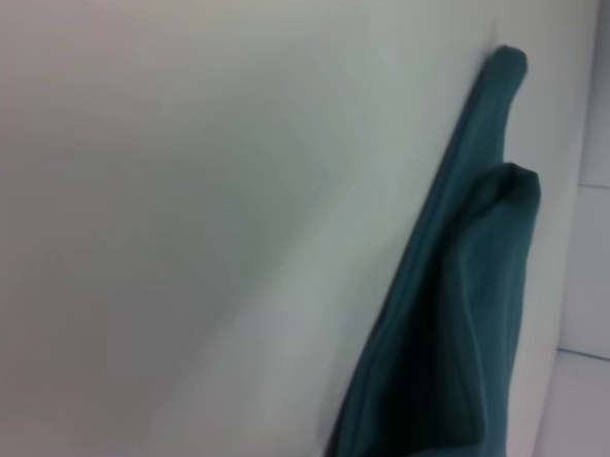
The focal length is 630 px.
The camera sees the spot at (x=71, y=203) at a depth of 8cm.
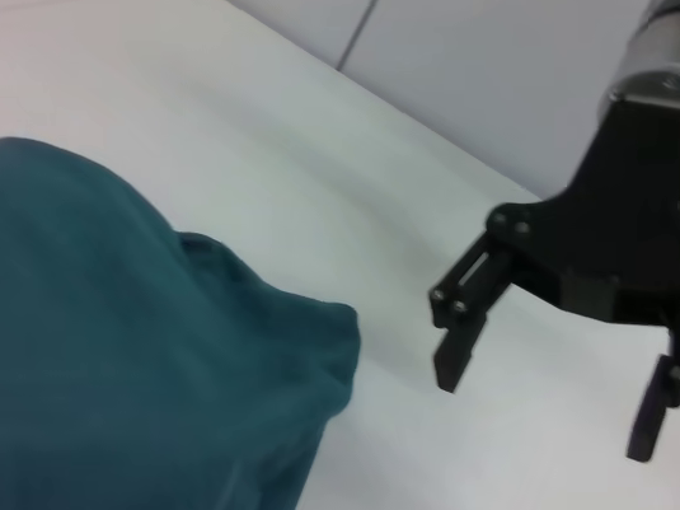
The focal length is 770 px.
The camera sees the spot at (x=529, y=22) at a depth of 68cm.
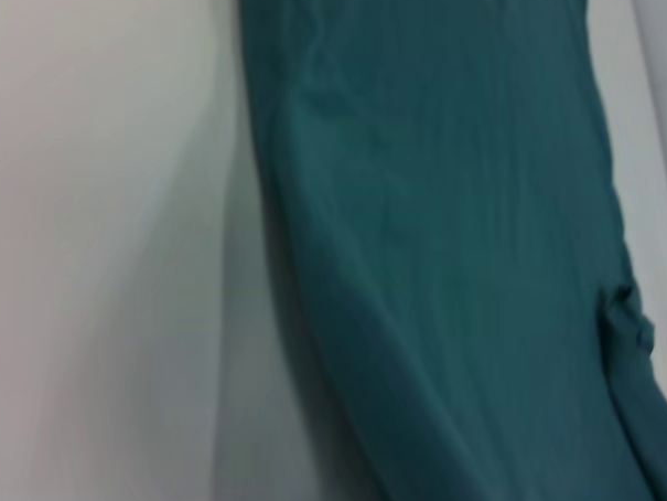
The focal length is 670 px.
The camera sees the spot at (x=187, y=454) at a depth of 20cm.
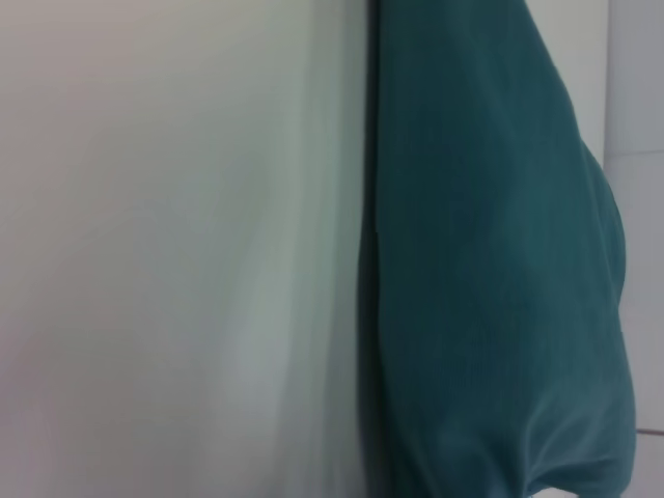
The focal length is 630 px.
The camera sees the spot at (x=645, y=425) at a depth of 71cm.
